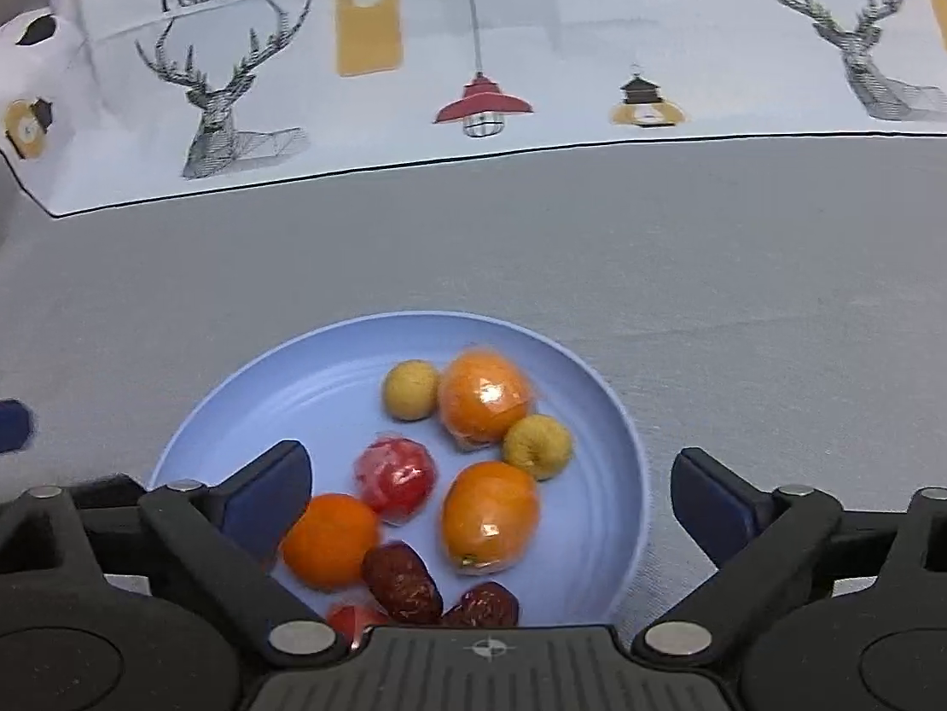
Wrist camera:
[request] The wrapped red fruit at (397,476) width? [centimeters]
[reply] 3
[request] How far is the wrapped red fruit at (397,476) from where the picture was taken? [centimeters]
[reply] 23
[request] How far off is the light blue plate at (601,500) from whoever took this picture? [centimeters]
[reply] 24
